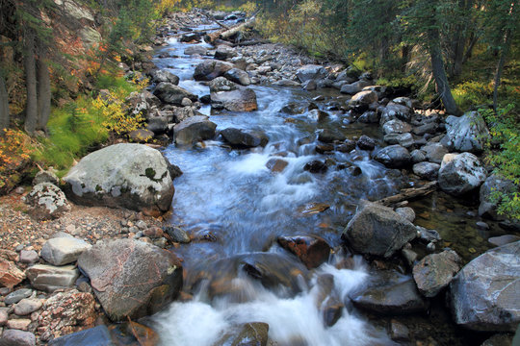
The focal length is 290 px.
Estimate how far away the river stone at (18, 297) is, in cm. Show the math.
Opposite edges: (4, 301), (31, 289)
Real size ≈ 37.9 cm
Apparent size = √((31 − 4)² + (301 − 289)²) = 30 px
Depth = focal length × real size / apparent size = 290 × 37.9 / 30 = 366.4 cm
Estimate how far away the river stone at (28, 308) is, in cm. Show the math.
Opposite edges: (13, 308), (42, 304)
Real size ≈ 35.4 cm
Apparent size = √((42 − 13)² + (308 − 304)²) = 29 px
Depth = focal length × real size / apparent size = 290 × 35.4 / 29 = 354.0 cm
